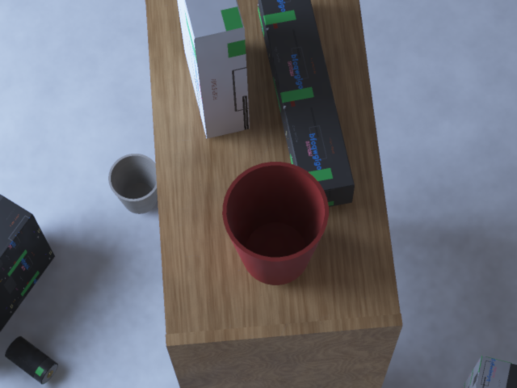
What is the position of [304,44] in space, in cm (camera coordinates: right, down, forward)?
(3.7, -12.2, 104.2)

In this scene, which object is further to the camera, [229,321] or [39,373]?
[39,373]

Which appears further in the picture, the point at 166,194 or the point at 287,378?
the point at 287,378

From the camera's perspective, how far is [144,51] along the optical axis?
1.799 meters

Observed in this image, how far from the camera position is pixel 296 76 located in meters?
1.031

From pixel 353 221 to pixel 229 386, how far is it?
0.712 ft

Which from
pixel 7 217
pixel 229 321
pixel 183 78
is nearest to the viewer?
pixel 229 321

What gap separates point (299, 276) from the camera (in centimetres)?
100.9

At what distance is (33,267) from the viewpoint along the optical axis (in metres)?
1.637

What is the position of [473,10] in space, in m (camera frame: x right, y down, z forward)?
(0.308, -0.263, 1.815)

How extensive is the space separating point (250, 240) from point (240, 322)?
0.220ft

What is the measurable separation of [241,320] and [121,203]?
74.4 centimetres

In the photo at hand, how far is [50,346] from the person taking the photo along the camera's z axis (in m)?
1.646

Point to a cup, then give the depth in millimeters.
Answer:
(275,220), 1020 millimeters

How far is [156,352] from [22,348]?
0.171 metres

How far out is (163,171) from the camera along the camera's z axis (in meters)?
1.045

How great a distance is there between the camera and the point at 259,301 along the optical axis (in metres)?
1.004

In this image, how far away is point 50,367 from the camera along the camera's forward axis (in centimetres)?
160.4
